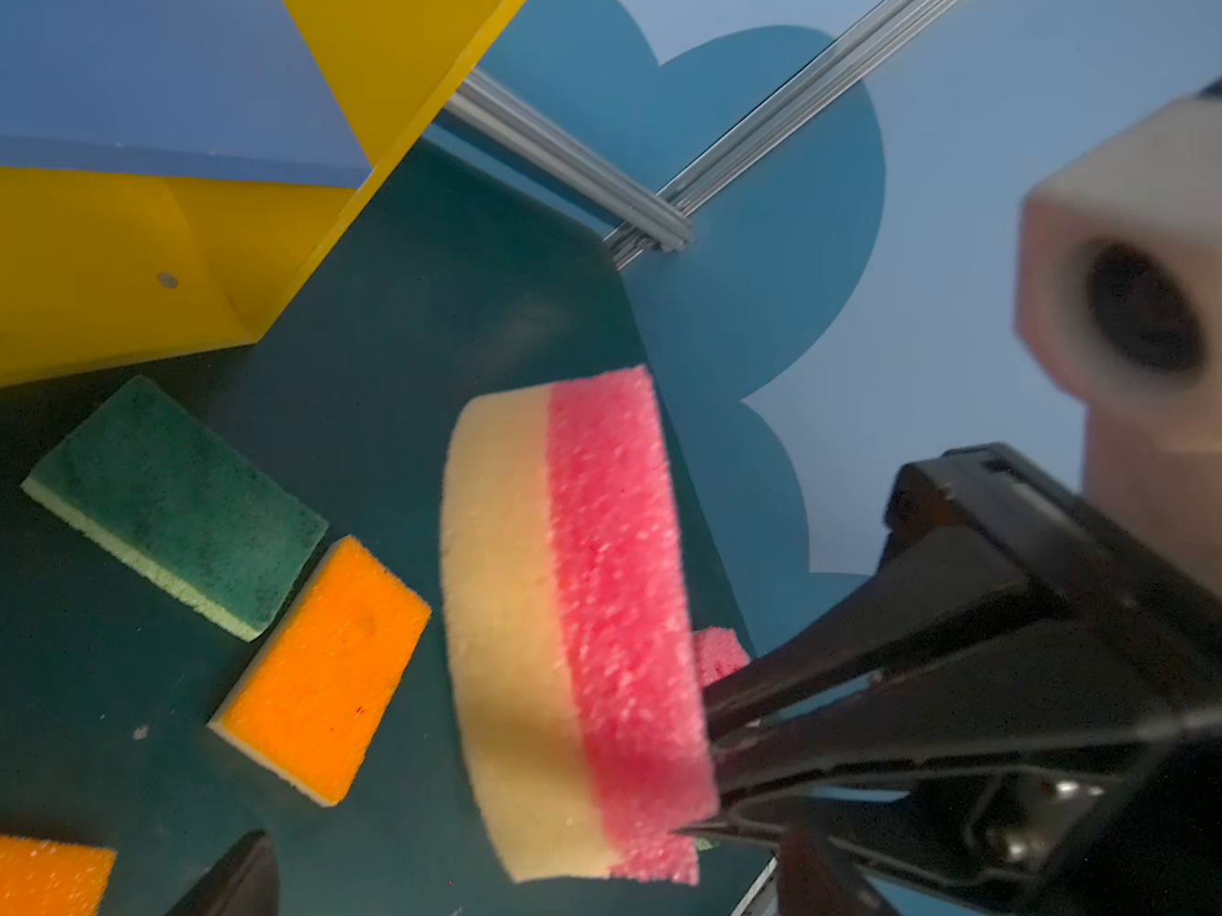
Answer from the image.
Prompt: From this photo, how wide is the orange sponge near (x=300, y=712)? Give it in centimeters. A rough figure will do.
Response: 7

Prompt: Please report the distance between the lens and the green sponge near (x=143, y=477). Give it in centimeters. A rough figure will do.
Response: 28

